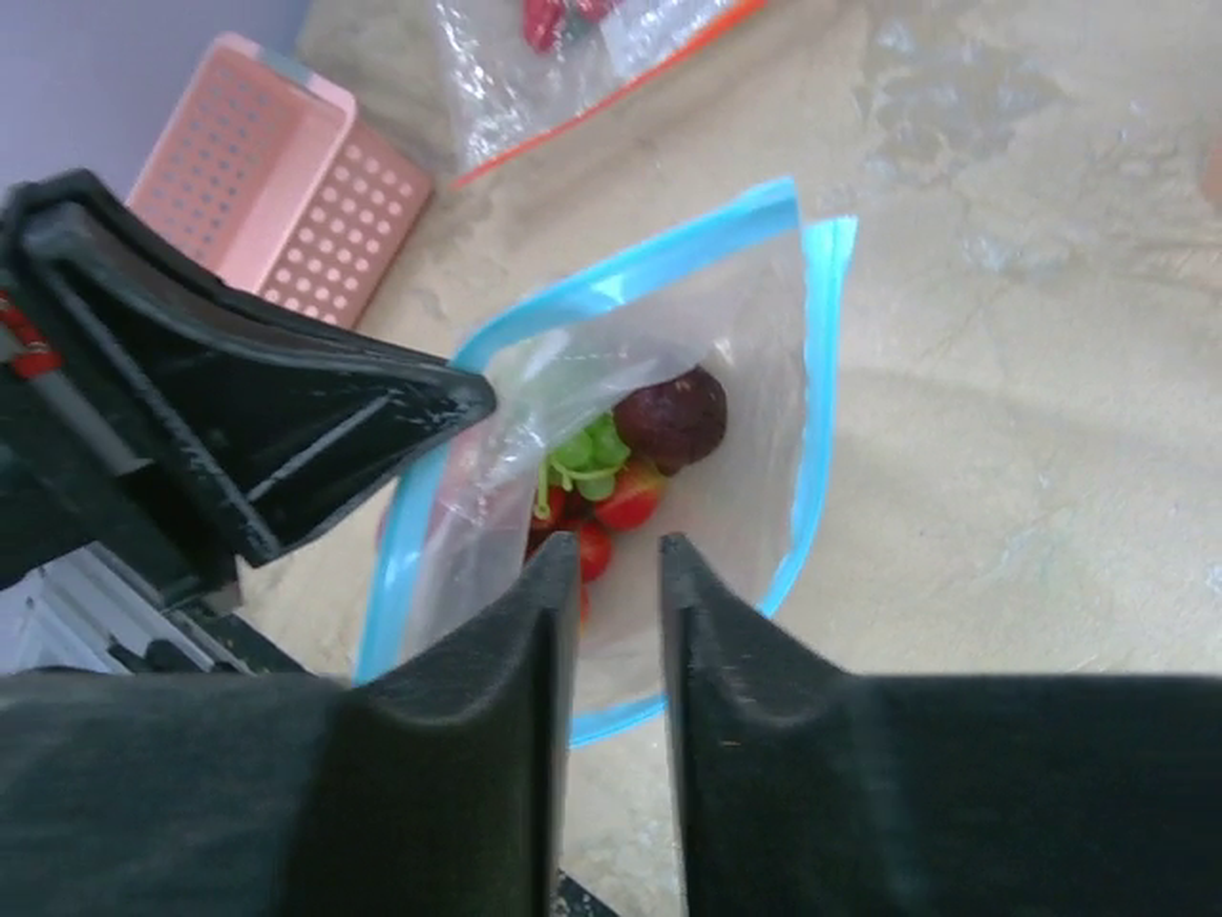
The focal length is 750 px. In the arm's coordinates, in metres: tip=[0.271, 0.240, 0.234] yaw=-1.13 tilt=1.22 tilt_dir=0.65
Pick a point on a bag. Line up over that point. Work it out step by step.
Bag: at (760, 482)
Where the gripper would land: (864, 619)
Error right in the picture ≈ -0.044 m
Error up in the picture ≈ 0.068 m
Picture right, in the arm's axes = (cos(yaw), sin(yaw)) = (cos(-1.13), sin(-1.13)) = (0.427, -0.904)
Picture up, in the arm's axes = (-sin(yaw), cos(yaw)) = (0.904, 0.427)
Move = error right × picture right + error up × picture up = -0.044 × (0.427, -0.904) + 0.068 × (0.904, 0.427) = (0.043, 0.069) m
Target = tip + move = (0.271, 0.240) + (0.043, 0.069) = (0.314, 0.309) m
Distance to move = √(0.043² + 0.069²) = 0.081 m
Already lined up (within 0.02 m)? 0.081 ≥ 0.02, so no
